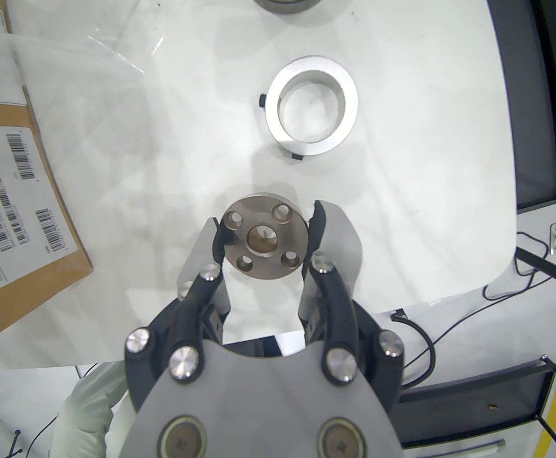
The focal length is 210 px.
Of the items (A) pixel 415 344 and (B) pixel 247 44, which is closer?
(B) pixel 247 44

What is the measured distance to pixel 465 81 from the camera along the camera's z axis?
0.103m

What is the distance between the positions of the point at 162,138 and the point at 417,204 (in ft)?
0.569

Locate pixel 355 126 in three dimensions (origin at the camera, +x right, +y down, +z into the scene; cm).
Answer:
(5.3, -5.5, 11.9)

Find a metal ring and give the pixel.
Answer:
(312, 105)

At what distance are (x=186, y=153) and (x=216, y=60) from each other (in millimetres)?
59

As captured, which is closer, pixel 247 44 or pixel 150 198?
pixel 247 44

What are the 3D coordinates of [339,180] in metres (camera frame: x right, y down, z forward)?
(0.046, -0.025, 0.130)

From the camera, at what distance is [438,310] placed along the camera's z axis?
0.712m

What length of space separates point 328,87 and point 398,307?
162 millimetres

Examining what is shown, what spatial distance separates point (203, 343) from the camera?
0.063m

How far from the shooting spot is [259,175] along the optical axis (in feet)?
0.447

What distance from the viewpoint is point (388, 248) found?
0.455 feet

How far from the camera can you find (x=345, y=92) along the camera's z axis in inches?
4.07

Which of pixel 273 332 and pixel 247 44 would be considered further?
pixel 273 332

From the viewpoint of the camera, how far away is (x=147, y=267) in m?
0.172

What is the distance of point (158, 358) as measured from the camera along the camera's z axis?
6.6 cm

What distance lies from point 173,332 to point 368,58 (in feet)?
0.524

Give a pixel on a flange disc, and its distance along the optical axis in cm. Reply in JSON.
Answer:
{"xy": [263, 239], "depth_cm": 11.9}
